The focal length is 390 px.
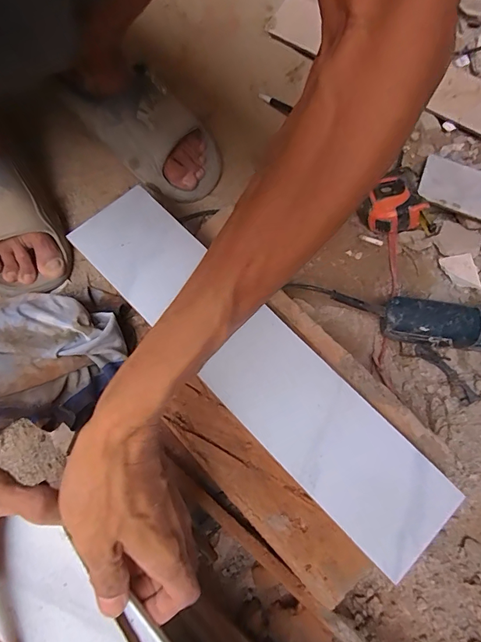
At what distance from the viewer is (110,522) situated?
21.8cm

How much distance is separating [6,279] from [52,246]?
0.07m

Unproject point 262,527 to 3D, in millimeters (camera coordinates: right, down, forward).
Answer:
(20, 197, 356)

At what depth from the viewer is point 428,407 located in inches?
19.48

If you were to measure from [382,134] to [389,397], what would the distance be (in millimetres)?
284

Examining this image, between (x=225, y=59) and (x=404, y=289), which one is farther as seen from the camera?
(x=225, y=59)

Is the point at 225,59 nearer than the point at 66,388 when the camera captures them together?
No

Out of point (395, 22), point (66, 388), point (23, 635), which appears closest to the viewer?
point (395, 22)

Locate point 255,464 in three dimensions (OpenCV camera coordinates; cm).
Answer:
(1.5, 14.4, 37.9)

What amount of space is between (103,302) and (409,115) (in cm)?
41.6

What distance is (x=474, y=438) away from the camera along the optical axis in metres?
0.49

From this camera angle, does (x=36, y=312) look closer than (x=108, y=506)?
No

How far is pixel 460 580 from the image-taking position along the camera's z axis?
0.42 metres

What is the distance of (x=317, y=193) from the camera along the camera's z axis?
21.4cm

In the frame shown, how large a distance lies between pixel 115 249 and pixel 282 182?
0.952ft

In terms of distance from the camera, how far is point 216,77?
673 mm

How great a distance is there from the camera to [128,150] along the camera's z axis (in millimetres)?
543

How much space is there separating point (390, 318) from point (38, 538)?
42.6cm

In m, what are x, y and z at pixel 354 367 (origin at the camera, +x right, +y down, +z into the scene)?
(0.124, 0.052, 0.421)

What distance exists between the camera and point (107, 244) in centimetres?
45.4

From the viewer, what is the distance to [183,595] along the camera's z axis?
250 mm

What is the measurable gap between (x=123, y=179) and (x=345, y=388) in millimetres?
419

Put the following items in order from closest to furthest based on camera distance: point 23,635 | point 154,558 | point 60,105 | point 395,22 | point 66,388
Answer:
point 395,22, point 154,558, point 23,635, point 66,388, point 60,105
